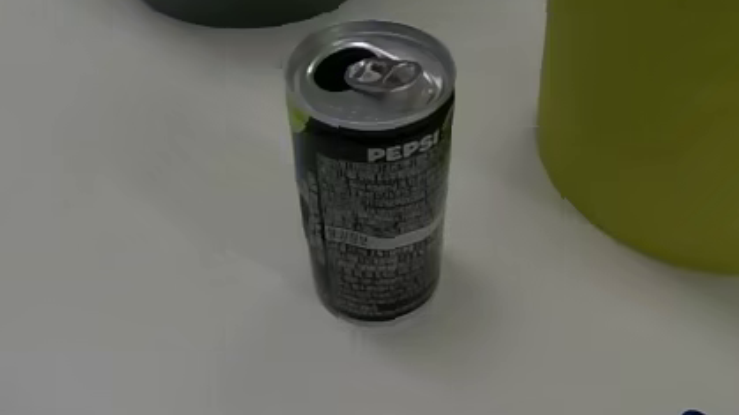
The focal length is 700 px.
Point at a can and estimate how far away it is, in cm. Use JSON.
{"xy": [371, 129], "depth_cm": 19.6}
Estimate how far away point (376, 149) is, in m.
0.201
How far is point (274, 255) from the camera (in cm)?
29.1
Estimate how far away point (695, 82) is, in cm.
22.9
